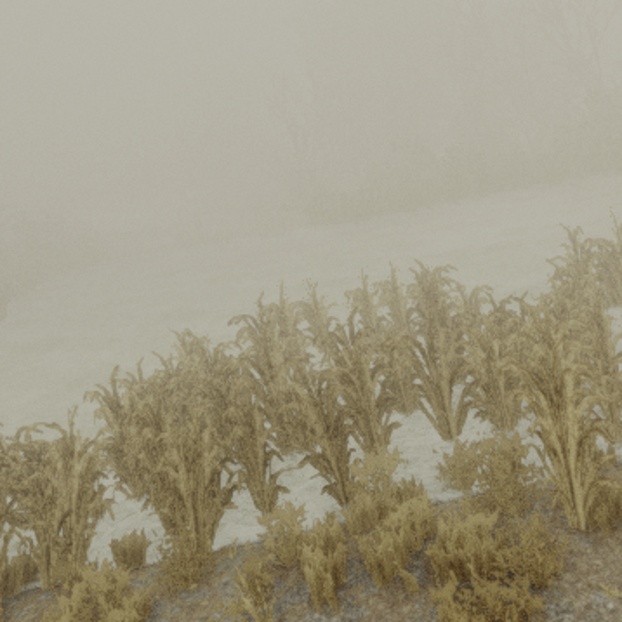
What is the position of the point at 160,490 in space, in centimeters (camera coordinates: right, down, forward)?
(-170, 203, 689)

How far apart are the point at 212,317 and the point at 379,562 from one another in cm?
1452

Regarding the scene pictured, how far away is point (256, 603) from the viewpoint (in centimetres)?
536

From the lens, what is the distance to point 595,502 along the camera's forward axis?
16.3 feet

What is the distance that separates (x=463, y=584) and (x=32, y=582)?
17.3 feet

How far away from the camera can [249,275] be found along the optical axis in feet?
79.4

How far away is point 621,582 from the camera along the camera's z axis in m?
4.40

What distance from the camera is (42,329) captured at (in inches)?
968

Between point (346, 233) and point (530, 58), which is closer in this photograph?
point (346, 233)

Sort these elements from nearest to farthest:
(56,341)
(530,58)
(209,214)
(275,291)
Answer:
(275,291)
(56,341)
(530,58)
(209,214)

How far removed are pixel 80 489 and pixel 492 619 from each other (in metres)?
4.81

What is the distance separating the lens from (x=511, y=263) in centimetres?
1549

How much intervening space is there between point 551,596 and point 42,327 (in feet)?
80.0

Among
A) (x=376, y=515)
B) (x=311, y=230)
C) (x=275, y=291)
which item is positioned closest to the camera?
(x=376, y=515)

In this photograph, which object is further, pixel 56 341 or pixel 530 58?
pixel 530 58

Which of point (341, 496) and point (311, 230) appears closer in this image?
point (341, 496)

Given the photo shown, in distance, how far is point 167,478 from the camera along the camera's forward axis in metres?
7.13

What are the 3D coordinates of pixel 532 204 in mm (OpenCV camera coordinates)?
(9558, -4643, 22809)

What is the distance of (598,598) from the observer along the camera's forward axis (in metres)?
4.34

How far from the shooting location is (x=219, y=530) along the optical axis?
7.48 meters

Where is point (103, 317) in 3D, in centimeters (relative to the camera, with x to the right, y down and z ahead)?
(-843, 9, 2385)
